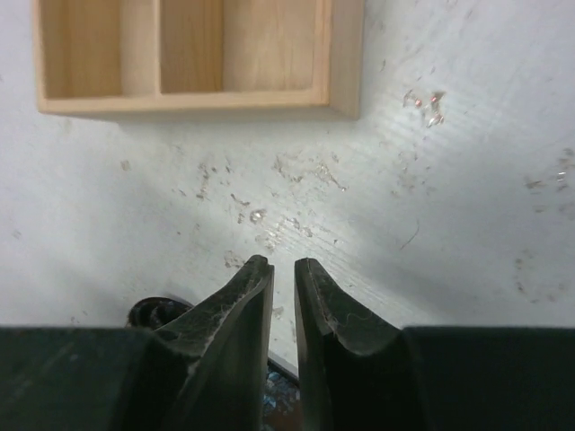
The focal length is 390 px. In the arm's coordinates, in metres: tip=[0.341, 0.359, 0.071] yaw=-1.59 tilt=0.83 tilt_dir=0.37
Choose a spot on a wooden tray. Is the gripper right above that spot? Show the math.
Wooden tray: pixel (199, 57)
Where the gripper would land: (329, 235)
Error right in the image ~ -0.063 m
Error up in the image ~ 0.092 m
Image right, in the arm's axes = (cos(yaw), sin(yaw)) = (cos(-1.59), sin(-1.59)) = (-0.019, -1.000)
Image up, in the arm's axes = (-sin(yaw), cos(yaw)) = (1.000, -0.019)
Move = error right * image right + error up * image up = -0.063 * (-0.019, -1.000) + 0.092 * (1.000, -0.019) = (0.093, 0.061) m
Target = tip + move = (0.341, 0.359) + (0.093, 0.061) = (0.434, 0.420) m
Length of the move = sqrt(0.093**2 + 0.061**2) = 0.111 m
Lined up (within 0.02 m)? 0.111 >= 0.02, so no
